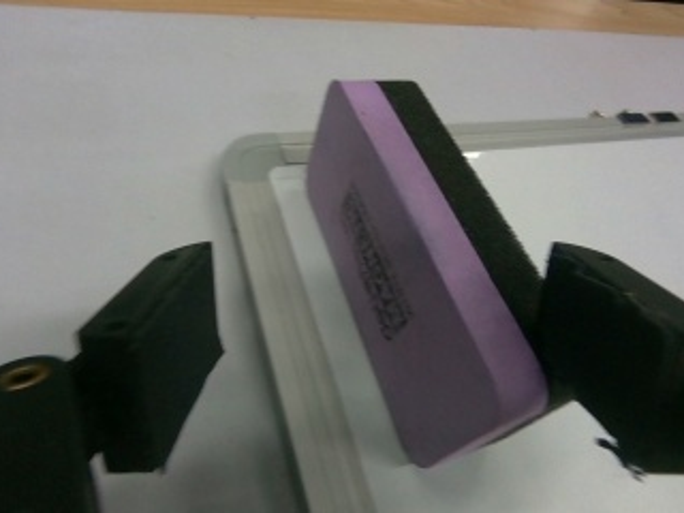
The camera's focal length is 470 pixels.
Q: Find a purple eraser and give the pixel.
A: [417, 289]
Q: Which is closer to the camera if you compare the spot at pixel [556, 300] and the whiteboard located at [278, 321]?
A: The spot at pixel [556, 300].
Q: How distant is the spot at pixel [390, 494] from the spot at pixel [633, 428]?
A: 73 millimetres.
